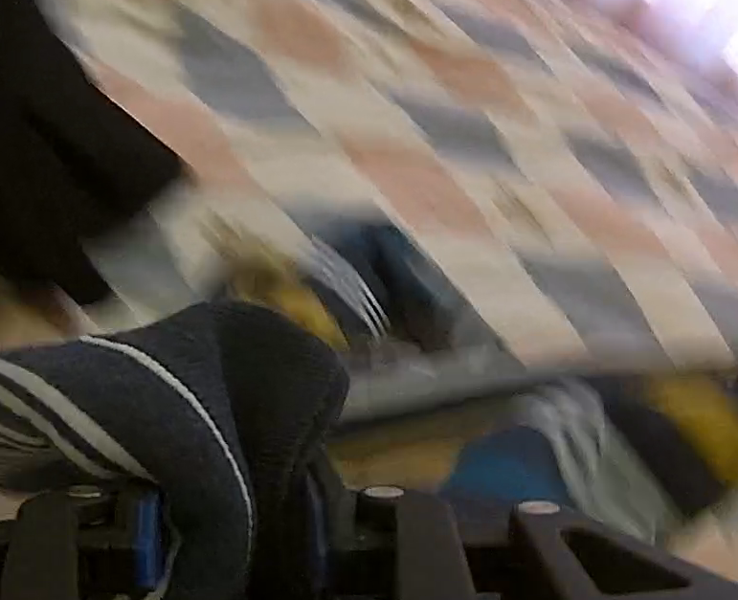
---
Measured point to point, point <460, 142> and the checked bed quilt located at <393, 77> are 5in apart.
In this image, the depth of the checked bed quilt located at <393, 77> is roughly 34in.
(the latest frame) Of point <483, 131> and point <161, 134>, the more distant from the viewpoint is point <483, 131>.
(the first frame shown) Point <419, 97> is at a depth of 34in.
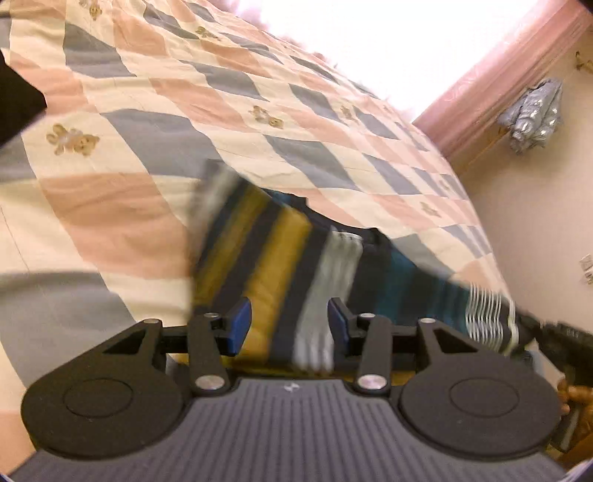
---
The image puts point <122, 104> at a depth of 12in.
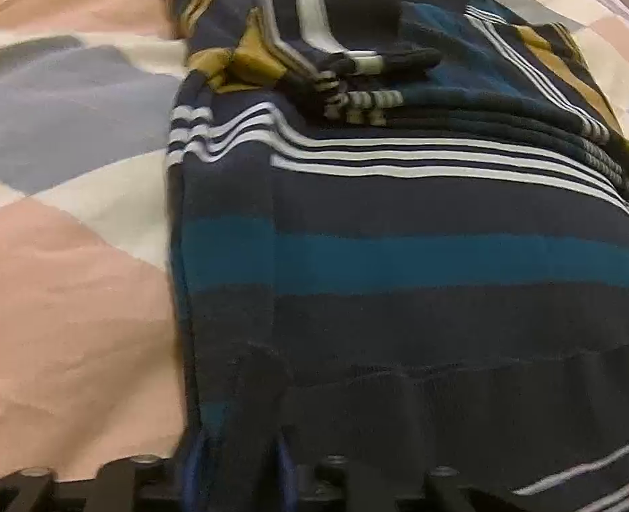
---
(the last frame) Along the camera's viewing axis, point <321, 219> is 9in out.
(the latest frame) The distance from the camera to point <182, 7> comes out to 12in.
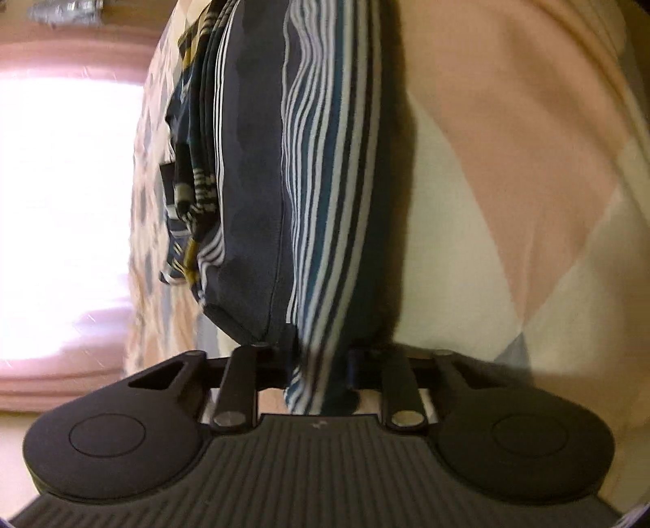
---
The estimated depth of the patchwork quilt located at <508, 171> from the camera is 3in.
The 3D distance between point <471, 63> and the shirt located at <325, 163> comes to 3in.
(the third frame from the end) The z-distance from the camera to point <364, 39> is 50in.
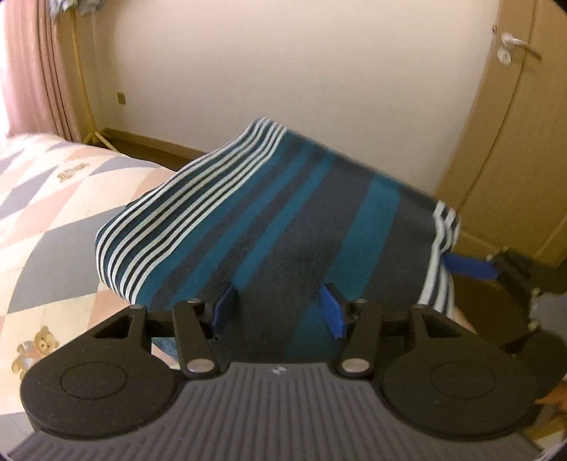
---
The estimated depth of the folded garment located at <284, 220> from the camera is 7in.
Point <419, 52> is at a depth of 27in.
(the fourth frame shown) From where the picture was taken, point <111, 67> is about 52in away.
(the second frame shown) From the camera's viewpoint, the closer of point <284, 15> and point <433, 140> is point <284, 15>.
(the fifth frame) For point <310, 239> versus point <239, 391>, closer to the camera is point <239, 391>.
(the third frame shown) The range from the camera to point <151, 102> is 9in.
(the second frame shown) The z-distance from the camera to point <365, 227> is 18in.
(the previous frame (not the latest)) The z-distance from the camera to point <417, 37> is 4in.
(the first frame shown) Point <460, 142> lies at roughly 33in from the camera.
